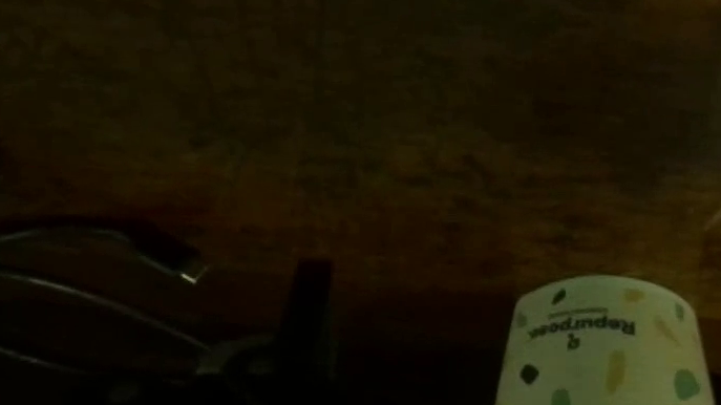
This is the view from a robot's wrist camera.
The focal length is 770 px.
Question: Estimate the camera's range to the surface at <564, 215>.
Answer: 22.6 centimeters

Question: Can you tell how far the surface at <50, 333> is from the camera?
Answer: 38.1 centimeters

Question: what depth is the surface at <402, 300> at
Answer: 29.0 centimeters

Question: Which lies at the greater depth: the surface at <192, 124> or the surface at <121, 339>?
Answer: the surface at <121, 339>

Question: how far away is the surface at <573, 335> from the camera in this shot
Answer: 23.6 centimeters

